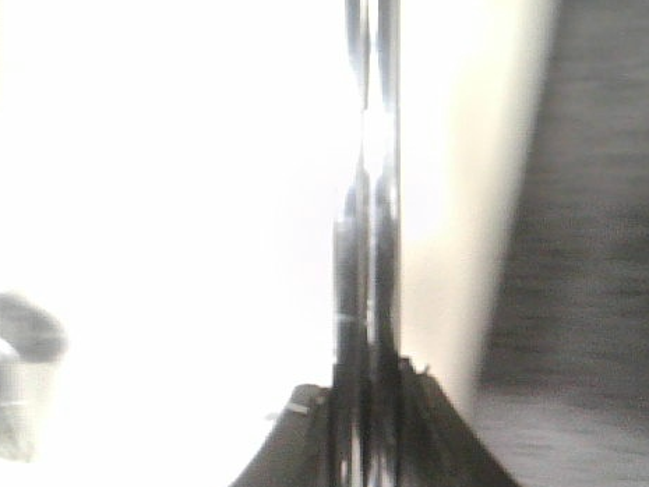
In this picture, how far from the camera is point (490, 236)? A rough figure will do.
=> 6 inches
Tell me the distance from the camera to point (592, 423). A rough figure will do.
=> 6 inches
In this picture, how far from the camera is point (526, 122)? A rough figure will do.
=> 6 inches
